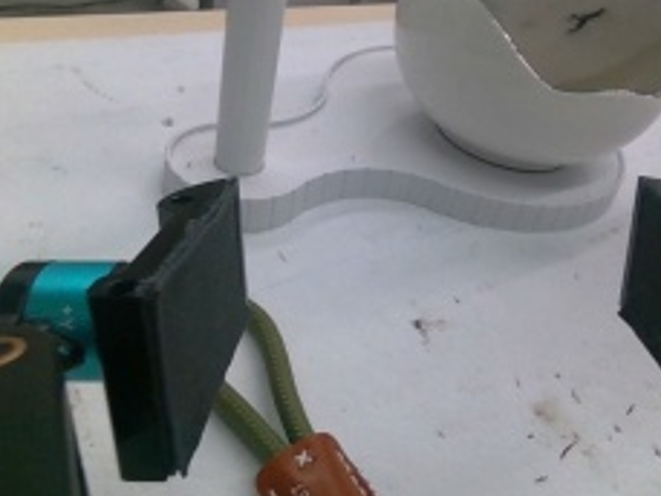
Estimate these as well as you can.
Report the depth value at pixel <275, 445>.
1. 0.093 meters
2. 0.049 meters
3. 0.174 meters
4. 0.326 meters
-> 3
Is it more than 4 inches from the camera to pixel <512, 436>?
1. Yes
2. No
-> 1
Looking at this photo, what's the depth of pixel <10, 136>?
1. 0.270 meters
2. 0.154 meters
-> 1
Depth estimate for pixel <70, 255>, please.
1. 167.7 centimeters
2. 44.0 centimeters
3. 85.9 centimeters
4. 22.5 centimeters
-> 4
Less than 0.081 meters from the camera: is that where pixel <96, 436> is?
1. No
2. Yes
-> 1
